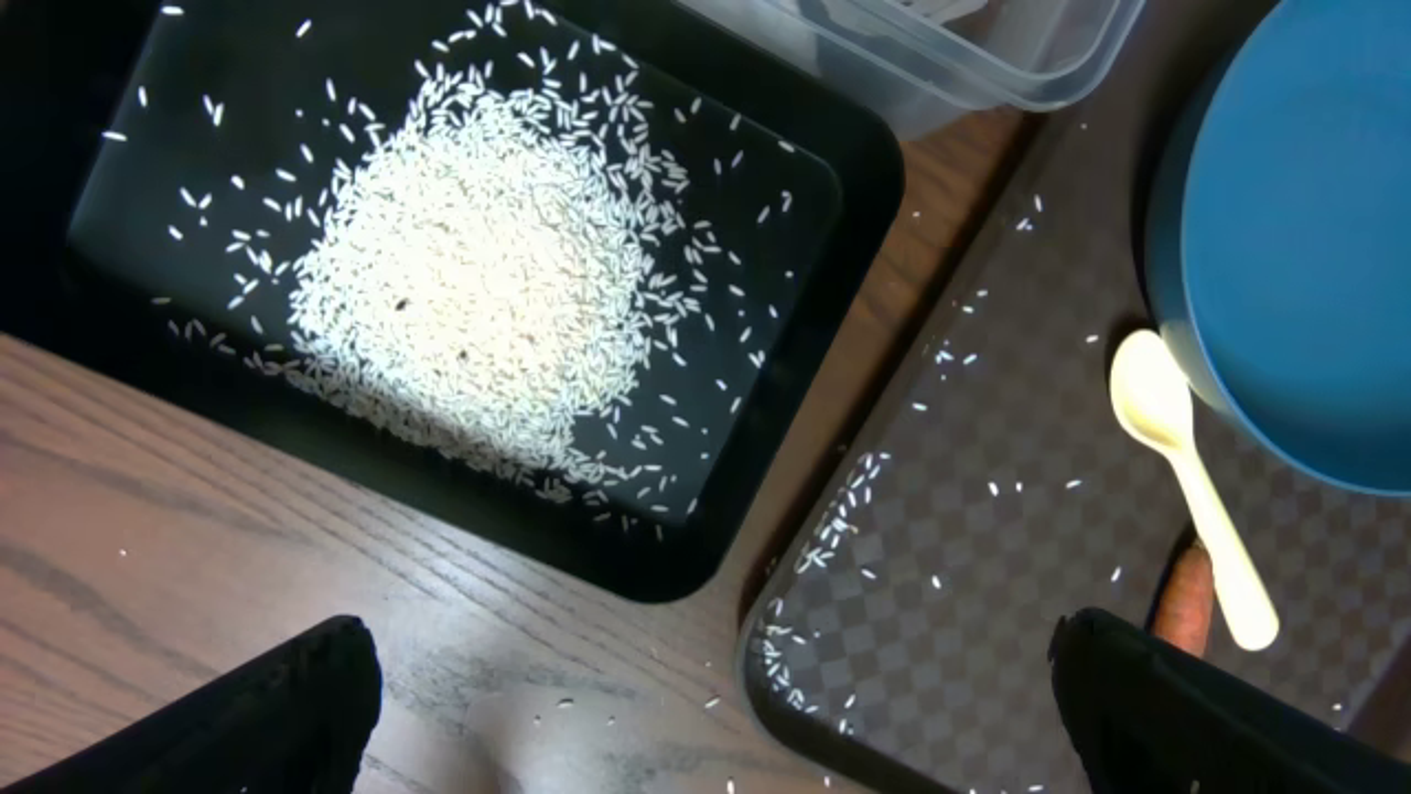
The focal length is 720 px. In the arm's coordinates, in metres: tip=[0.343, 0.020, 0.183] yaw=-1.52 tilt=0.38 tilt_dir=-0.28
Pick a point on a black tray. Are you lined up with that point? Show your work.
Black tray: at (76, 307)
Going straight down, the gripper lands at: (646, 437)
Error right in the picture ≈ -0.200 m
Error up in the picture ≈ 0.048 m
Picture right, in the arm's axes = (cos(yaw), sin(yaw)) = (cos(-1.52), sin(-1.52)) = (0.051, -0.999)
Picture up, in the arm's axes = (-sin(yaw), cos(yaw)) = (0.999, 0.051)
Move = error right × picture right + error up × picture up = -0.200 × (0.051, -0.999) + 0.048 × (0.999, 0.051) = (0.038, 0.202) m
Goal = tip + move = (0.343, 0.020) + (0.038, 0.202) = (0.381, 0.222) m
Distance to move = √(0.038² + 0.202²) = 0.206 m
Lined up (within 0.02 m)? 0.206 ≥ 0.02, so no
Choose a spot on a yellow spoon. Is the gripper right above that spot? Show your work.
Yellow spoon: at (1154, 409)
Going straight down, the gripper lands at: (646, 437)
Error right in the picture ≈ 0.208 m
Error up in the picture ≈ 0.011 m
Picture right, in the arm's axes = (cos(yaw), sin(yaw)) = (cos(-1.52), sin(-1.52)) = (0.051, -0.999)
Picture up, in the arm's axes = (-sin(yaw), cos(yaw)) = (0.999, 0.051)
Move = error right × picture right + error up × picture up = 0.208 × (0.051, -0.999) + 0.011 × (0.999, 0.051) = (0.022, -0.207) m
Goal = tip + move = (0.343, 0.020) + (0.022, -0.207) = (0.365, -0.187) m
Distance to move = √(0.022² + (-0.207)²) = 0.208 m
Lined up (within 0.02 m)? 0.208 ≥ 0.02, so no
